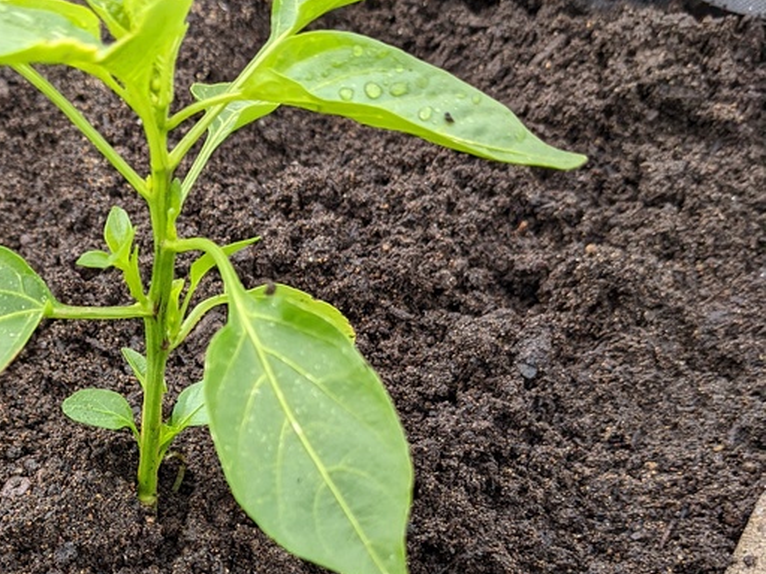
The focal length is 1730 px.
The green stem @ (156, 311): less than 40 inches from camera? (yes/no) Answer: Yes.
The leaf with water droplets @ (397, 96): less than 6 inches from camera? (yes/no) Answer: No.
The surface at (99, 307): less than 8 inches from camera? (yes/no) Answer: No.
